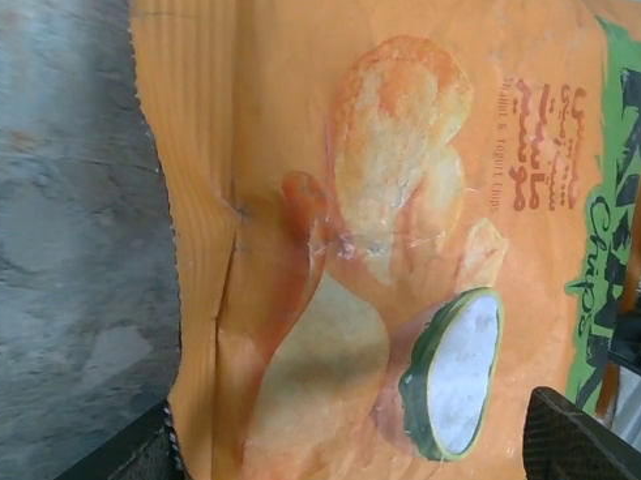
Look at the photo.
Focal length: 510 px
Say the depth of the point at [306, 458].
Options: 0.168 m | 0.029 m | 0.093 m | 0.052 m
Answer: 0.093 m
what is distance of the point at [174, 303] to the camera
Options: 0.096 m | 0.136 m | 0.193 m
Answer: 0.096 m
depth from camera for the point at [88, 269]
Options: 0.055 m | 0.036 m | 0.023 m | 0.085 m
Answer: 0.085 m
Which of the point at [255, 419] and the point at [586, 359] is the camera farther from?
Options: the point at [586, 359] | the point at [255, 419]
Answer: the point at [586, 359]
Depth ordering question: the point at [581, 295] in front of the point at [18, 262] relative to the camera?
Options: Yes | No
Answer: No
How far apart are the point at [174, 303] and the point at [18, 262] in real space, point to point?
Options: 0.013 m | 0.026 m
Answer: 0.026 m
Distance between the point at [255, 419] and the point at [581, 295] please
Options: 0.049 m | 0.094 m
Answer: 0.094 m
